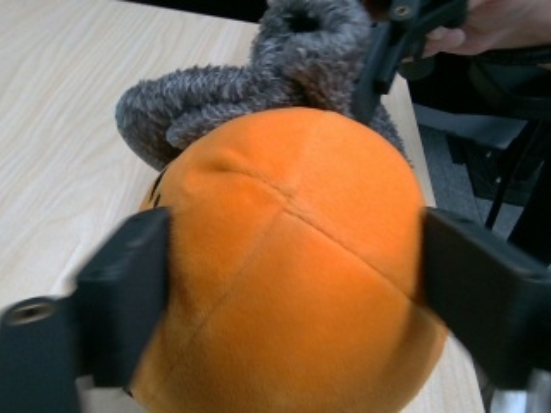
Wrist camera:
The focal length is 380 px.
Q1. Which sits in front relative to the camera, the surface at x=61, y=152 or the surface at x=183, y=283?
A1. the surface at x=183, y=283

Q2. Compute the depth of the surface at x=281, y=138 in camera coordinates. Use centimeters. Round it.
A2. 9 centimeters

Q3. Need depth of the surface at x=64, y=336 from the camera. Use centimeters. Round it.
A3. 6 centimeters

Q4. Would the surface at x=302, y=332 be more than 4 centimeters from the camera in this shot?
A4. yep

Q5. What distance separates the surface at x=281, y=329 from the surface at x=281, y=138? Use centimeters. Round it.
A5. 4 centimeters

